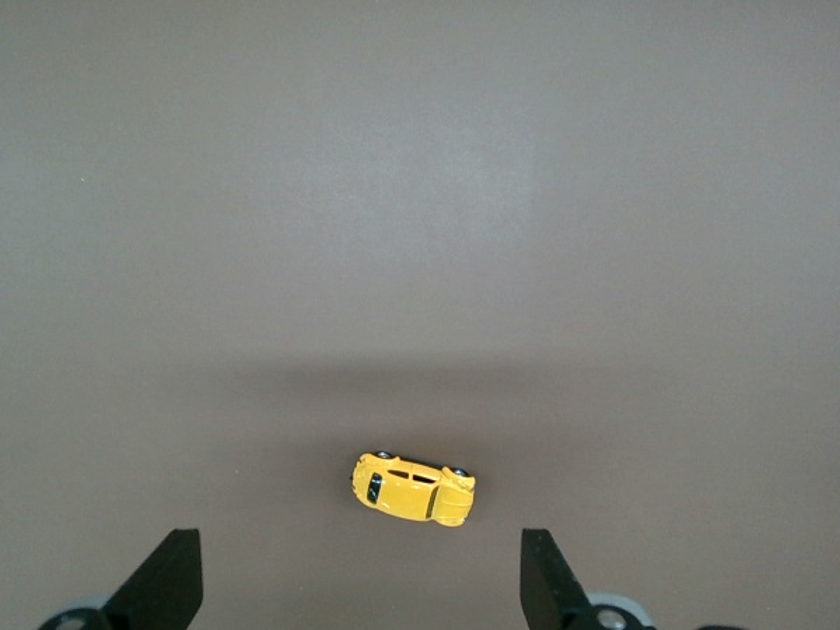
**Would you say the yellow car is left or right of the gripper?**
right

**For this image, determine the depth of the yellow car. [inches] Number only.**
17.6

